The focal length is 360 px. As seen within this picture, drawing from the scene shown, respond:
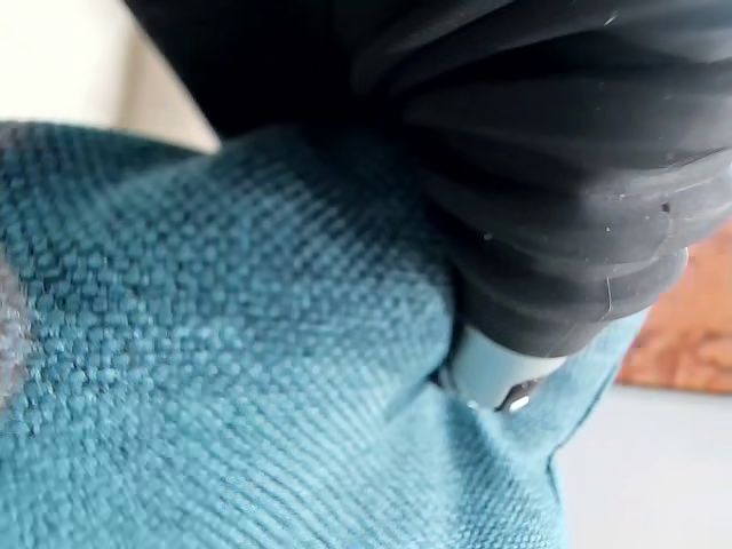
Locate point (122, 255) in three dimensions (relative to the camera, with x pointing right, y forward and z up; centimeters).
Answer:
(-4.4, 6.3, 0.7)

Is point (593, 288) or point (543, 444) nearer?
point (593, 288)

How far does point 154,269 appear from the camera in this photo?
6.5 centimetres

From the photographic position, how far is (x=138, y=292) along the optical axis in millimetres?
64

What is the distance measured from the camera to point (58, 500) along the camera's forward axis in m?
0.063

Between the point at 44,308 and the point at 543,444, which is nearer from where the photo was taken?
the point at 44,308

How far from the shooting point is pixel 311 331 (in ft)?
0.237

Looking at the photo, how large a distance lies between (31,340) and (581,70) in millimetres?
95

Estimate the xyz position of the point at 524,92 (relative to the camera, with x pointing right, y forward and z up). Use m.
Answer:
(0.023, 0.054, 0.031)

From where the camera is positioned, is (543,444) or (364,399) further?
(543,444)

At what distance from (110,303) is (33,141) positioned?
0.035m

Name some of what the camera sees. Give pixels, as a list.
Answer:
- blue weave (229, 344)

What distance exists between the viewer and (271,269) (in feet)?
0.229

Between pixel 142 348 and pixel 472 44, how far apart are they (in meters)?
0.074

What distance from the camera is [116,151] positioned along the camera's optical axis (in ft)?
0.234

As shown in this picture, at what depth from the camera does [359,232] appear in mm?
73

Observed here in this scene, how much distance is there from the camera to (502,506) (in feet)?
0.329
